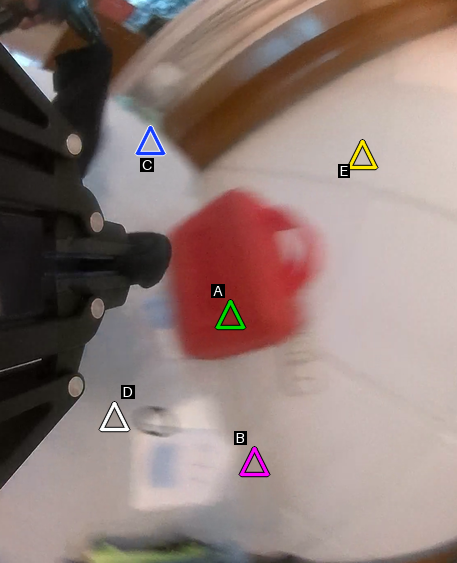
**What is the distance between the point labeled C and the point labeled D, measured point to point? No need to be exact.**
735 mm

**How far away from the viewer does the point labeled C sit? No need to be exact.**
661 mm

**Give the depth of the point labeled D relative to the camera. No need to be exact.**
325 mm

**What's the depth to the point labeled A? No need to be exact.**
417 mm

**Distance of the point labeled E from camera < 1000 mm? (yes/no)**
yes

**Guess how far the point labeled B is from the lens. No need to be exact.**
575 mm

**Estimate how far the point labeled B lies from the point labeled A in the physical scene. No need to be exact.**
488 mm

